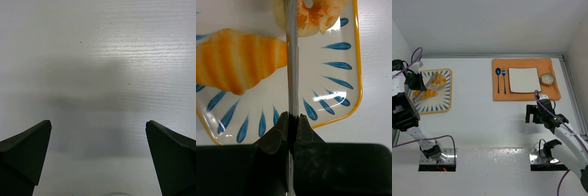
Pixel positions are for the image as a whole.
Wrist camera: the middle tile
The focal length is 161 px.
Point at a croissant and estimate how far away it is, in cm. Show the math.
Pixel: (232, 59)
Edges: (225, 91), (237, 30)
Apparent size = sqrt((237 - 225)^2 + (91 - 30)^2) = 62 px
Real size ≈ 7.5 cm
Depth = focal length * real size / apparent size = 161 * 7.5 / 62 = 19.5 cm
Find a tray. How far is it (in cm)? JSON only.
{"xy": [357, 81], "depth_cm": 28.9}
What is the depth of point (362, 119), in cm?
32.9
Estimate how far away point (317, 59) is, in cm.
25.5
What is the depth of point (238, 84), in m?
0.199
